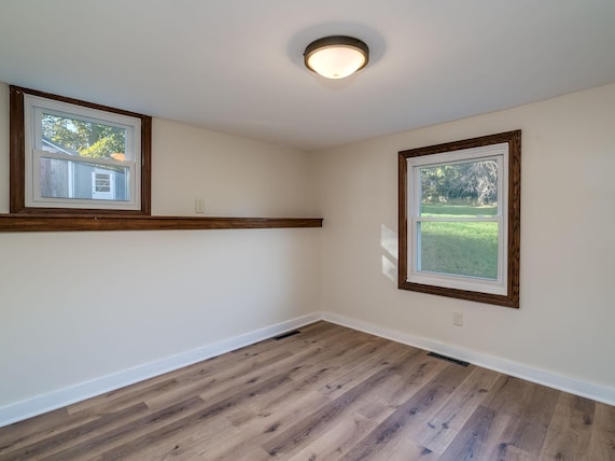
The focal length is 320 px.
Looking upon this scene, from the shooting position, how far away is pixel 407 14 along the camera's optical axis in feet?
4.71

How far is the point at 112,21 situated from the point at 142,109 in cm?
118

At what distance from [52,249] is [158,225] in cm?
72

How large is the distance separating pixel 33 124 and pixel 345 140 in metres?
2.72

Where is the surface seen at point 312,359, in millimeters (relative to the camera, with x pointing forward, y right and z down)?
(2952, 53, 1201)

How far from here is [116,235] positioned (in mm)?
2533

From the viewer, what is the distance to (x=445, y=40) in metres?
1.63

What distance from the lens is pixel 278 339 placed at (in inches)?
135

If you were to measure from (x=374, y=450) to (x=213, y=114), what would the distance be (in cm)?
272

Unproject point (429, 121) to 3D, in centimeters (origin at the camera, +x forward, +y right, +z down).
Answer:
(291, 113, -101)

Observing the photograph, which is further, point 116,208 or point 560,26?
point 116,208

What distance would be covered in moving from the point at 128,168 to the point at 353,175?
2298 millimetres

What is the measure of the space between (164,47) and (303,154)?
8.12 feet

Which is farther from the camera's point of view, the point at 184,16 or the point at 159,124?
the point at 159,124

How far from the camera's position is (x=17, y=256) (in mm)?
2146

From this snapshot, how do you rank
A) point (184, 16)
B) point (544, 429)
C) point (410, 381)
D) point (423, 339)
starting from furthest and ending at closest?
1. point (423, 339)
2. point (410, 381)
3. point (544, 429)
4. point (184, 16)

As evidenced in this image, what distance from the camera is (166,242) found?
280 cm

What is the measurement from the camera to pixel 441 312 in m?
3.03

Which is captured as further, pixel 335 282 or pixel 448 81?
pixel 335 282

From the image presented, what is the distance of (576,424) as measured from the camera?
6.38 feet

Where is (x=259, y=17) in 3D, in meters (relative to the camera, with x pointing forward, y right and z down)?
(1.48, -0.22, -0.99)

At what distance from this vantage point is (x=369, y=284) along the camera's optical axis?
3.61m

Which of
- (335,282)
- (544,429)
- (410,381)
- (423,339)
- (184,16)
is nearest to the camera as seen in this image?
(184,16)
